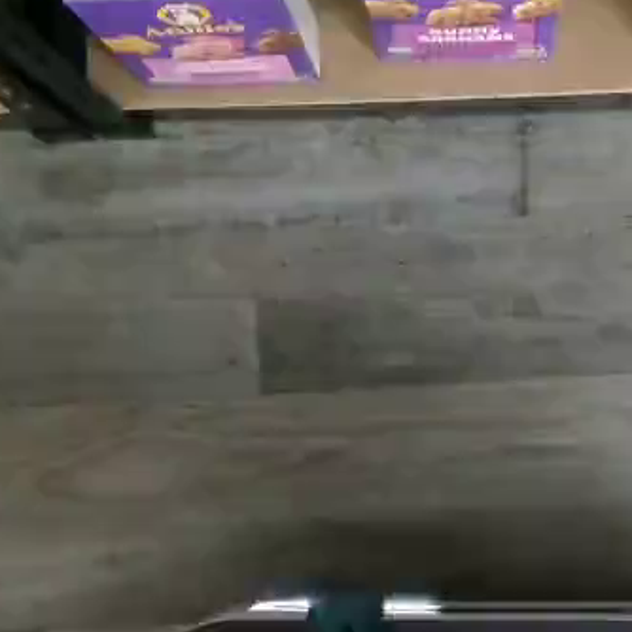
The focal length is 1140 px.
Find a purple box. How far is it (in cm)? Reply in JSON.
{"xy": [428, 14], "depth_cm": 90.3}
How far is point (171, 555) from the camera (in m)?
1.008
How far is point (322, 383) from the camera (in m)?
0.999
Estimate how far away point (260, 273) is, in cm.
100.0
